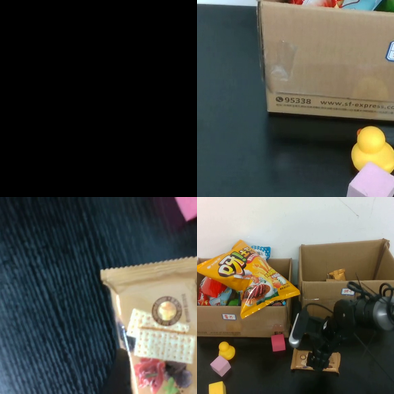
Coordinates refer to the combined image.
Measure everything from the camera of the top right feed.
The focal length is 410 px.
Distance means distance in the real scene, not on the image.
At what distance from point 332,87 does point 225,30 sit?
231mm

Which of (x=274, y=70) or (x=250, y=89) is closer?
(x=274, y=70)

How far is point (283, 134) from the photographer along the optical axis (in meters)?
0.482

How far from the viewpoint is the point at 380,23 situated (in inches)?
15.06

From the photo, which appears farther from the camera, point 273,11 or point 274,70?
point 274,70

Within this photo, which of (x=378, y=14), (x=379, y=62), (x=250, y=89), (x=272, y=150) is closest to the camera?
(x=378, y=14)

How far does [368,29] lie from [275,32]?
90 mm

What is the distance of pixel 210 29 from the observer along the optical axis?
24.36 inches

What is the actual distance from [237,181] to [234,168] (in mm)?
17

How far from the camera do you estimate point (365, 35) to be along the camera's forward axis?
1.297 feet

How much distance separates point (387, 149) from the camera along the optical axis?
43.6 centimetres

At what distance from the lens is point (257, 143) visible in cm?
47.2

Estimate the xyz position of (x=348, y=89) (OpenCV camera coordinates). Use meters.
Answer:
(0.060, -0.010, 0.455)

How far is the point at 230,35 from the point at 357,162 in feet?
0.930

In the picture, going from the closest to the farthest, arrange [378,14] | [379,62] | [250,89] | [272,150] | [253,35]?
1. [378,14]
2. [379,62]
3. [272,150]
4. [250,89]
5. [253,35]

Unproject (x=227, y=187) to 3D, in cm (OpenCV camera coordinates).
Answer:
(-7.1, 9.4, 43.1)

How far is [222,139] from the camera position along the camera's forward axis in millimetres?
477

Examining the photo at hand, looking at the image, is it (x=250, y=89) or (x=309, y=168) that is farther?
(x=250, y=89)

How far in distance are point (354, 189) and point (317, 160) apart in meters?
0.074

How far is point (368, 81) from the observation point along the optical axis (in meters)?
0.443

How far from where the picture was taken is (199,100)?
0.519m

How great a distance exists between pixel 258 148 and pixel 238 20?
24.3 centimetres

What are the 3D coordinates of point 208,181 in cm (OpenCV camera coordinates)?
(-9.1, 8.7, 43.6)
